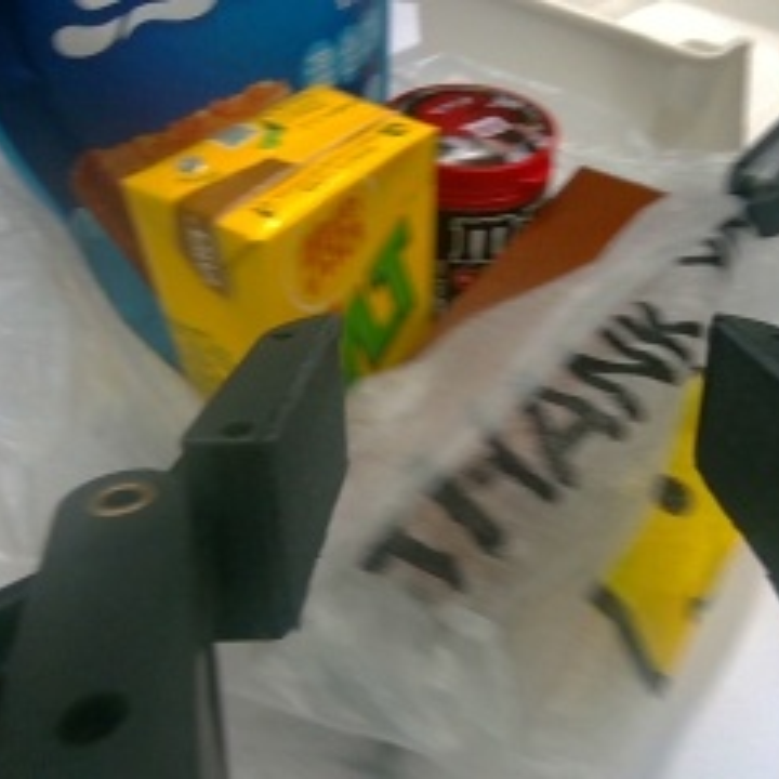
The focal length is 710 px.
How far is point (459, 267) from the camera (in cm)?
24.7
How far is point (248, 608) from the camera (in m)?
0.082
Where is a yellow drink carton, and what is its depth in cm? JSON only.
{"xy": [284, 215], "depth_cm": 14.2}
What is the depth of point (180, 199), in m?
0.143
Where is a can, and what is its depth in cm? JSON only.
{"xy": [498, 134], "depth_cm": 23.8}
